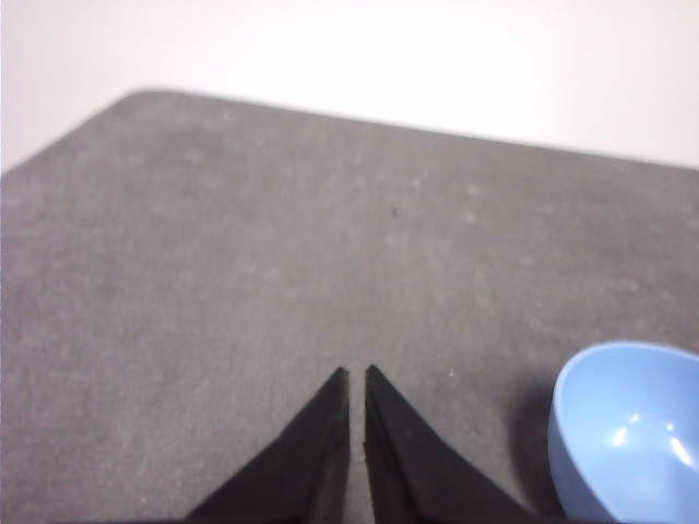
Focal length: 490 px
Input: How far forward of the tool tip is the blue bowl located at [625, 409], along the tool axis? Reply in plain English.
Output: 12.1cm along the approach axis.
Input: Find the left/right offset of the blue bowl relative to the tips of the gripper. Reply in plain English.
Output: Something like 14.5cm to the right.
Input: According to the camera on the gripper, do we move up or down to point at the blue bowl? Reply in plain English.
Output: Down, in the camera frame.
